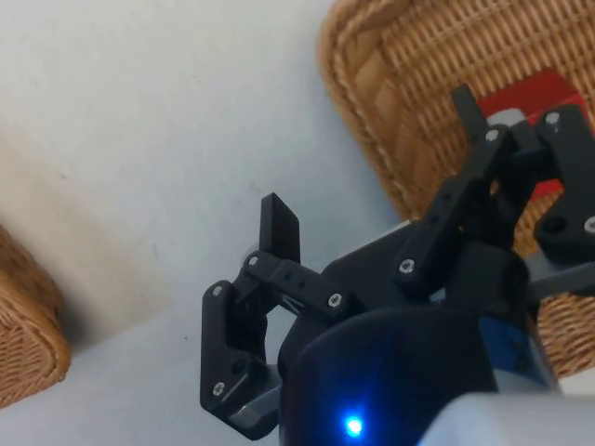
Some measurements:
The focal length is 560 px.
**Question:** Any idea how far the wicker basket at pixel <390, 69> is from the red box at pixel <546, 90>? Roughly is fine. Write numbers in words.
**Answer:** three inches

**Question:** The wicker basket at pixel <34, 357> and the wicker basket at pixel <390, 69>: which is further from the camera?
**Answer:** the wicker basket at pixel <34, 357>

